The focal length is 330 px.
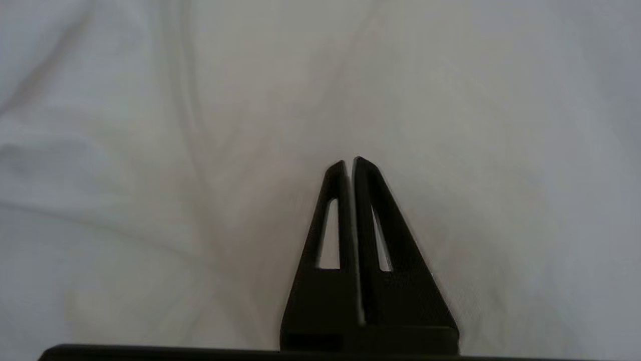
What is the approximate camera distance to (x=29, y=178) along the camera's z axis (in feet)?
0.580

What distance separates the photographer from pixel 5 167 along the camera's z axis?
0.178 metres
